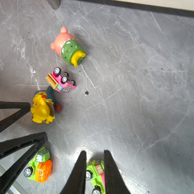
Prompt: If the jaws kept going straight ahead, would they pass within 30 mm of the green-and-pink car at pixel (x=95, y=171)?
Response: No

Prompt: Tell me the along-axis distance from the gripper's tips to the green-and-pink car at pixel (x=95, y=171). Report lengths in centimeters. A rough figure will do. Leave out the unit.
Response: 3

